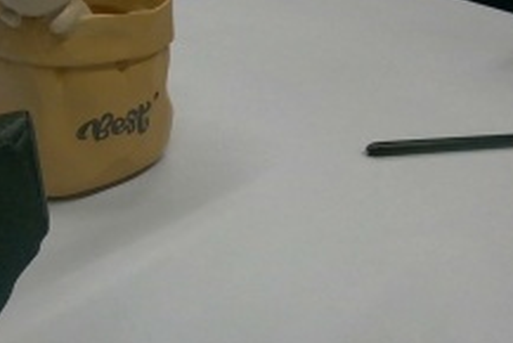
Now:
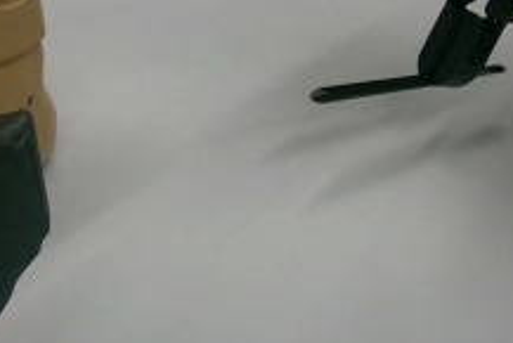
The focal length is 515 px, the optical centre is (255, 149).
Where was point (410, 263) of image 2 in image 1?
[499, 274]
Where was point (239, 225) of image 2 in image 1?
[332, 223]
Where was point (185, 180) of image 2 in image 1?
[282, 181]
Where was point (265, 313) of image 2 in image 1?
[355, 300]
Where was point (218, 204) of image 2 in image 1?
[312, 203]
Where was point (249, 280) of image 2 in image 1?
[340, 270]
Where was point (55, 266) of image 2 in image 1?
[167, 239]
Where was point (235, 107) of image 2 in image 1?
[328, 122]
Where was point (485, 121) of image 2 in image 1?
out of view
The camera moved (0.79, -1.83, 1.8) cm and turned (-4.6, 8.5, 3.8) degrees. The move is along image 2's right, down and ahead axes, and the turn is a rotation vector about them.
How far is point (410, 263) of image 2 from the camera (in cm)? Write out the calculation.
Same point in image 1: (499, 274)
Lens distortion: small
Without the rotation = (499, 274) rotated by (4.6, -8.5, -3.8) degrees = (414, 212)
Parallax in y = 212 - 263 = -51 px
Pixels from centre = 212 - 149 = 63 px
Depth = (focal length × move down - pixels from centre × move ahead) / parallax = (515 × (-1.83) - 63 × 1.8) / (-51) = (-942.45 - 113.4) / (-51) = -1055.85 / (-51) = 20.7 cm
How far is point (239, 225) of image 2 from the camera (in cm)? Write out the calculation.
Same point in image 1: (332, 223)
Lens distortion: small
Without the rotation = (332, 223) rotated by (4.6, -8.5, -3.8) degrees = (258, 178)
Parallax in y = 178 - 225 = -47 px
Pixels from centre = 178 - 149 = 29 px
Depth = (focal length × move down - pixels from centre × move ahead) / parallax = (515 × (-1.83) - 29 × 1.8) / (-47) = (-942.45 - 52.2) / (-47) = -994.65 / (-47) = 21.2 cm
